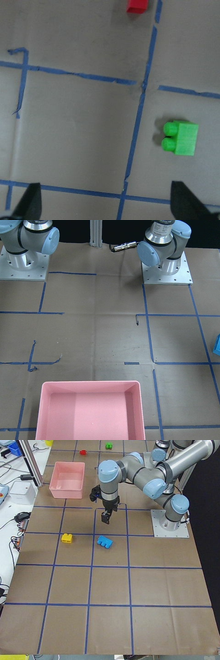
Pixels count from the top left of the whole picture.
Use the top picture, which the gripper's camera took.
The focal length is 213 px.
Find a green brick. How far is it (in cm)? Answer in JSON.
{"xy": [182, 138], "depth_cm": 40.4}
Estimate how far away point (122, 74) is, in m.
0.42
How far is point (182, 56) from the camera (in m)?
0.41
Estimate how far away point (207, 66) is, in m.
0.42
